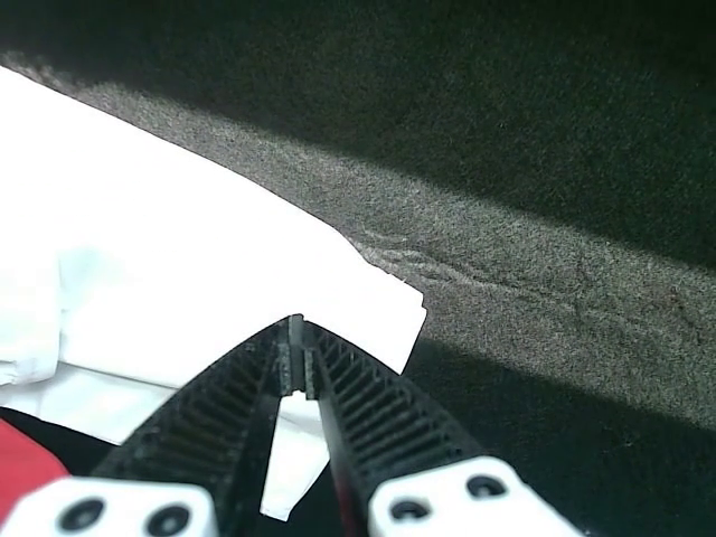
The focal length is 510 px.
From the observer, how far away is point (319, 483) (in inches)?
10.13

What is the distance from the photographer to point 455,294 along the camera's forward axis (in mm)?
244

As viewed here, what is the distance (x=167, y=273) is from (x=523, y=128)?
0.566ft

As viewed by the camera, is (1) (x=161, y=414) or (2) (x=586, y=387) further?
(2) (x=586, y=387)

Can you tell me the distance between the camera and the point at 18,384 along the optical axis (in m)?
0.222

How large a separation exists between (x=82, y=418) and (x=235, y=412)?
184mm

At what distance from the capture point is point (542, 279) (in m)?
0.245

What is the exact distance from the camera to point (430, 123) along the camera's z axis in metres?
0.228

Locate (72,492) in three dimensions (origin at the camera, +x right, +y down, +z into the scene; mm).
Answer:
(-40, 34, 74)

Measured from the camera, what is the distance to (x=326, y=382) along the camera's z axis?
0.110 metres

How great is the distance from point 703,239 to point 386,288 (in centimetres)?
15.6

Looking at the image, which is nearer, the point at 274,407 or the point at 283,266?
the point at 274,407

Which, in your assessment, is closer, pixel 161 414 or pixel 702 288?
pixel 161 414

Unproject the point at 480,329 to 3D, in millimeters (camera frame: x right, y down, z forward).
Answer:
(65, 34, 248)

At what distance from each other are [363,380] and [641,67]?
0.209 metres

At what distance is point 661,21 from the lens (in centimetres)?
22.6

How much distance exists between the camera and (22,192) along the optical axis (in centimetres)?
21.7

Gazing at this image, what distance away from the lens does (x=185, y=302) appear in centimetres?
22.6

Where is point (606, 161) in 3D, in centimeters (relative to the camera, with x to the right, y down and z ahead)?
(12.0, -4.6, 23.6)

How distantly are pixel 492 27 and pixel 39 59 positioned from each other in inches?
7.67

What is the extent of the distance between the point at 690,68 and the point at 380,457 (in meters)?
0.240
